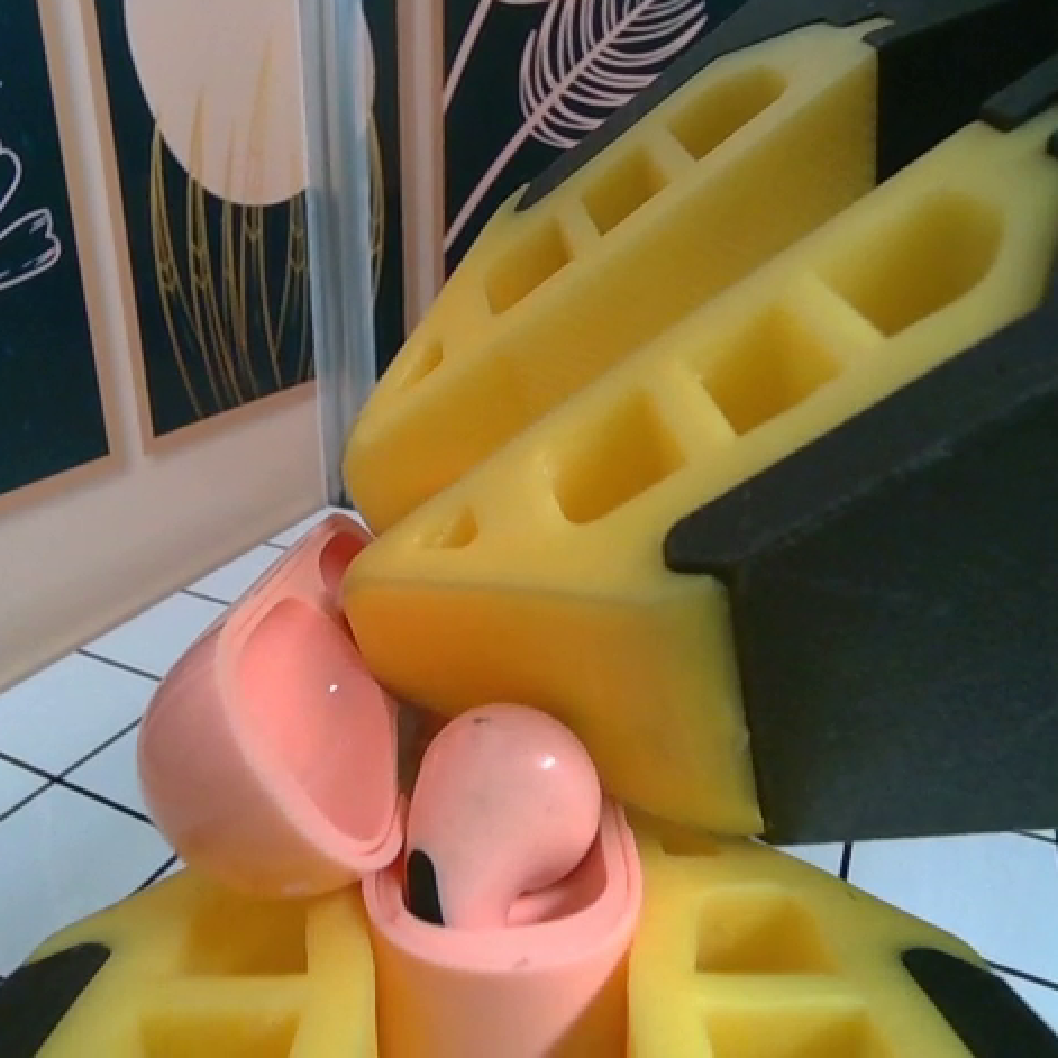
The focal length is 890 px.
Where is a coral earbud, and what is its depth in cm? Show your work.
Location: (497, 818)
Opposite edges: (409, 817), (600, 817)
Span in pixels = 600 - 409 = 191 px
True span ≈ 1.5 cm
Distance = focal length · true span / span in pixels = 890 · 1.5 / 191 = 7.0 cm
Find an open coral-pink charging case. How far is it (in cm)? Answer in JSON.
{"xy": [520, 993], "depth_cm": 5.9}
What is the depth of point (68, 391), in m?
0.60
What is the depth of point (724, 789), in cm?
6.8
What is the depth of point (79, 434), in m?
0.62
